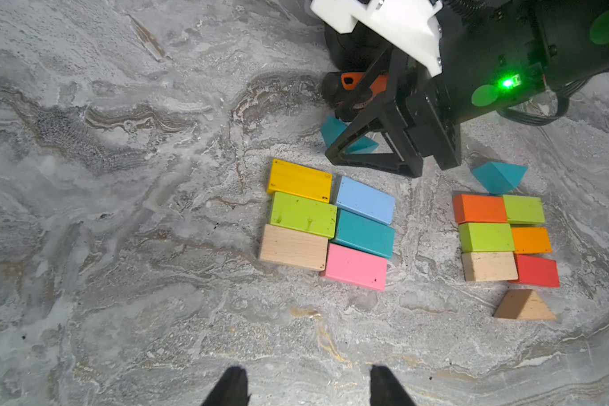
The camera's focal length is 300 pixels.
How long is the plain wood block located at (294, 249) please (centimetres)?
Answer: 5.9 centimeters
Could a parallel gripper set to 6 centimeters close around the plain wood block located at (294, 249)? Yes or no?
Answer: yes
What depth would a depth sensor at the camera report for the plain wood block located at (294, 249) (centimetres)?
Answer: 26.4 centimeters
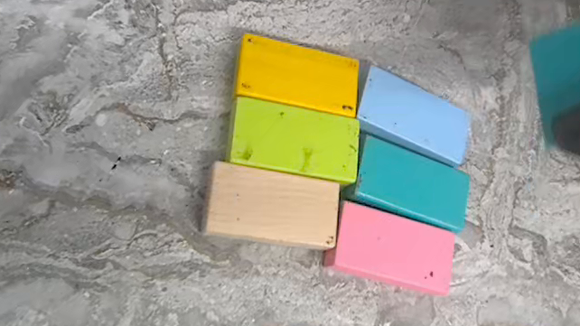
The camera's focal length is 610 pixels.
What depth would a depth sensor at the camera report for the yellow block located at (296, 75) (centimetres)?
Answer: 28.8 centimeters
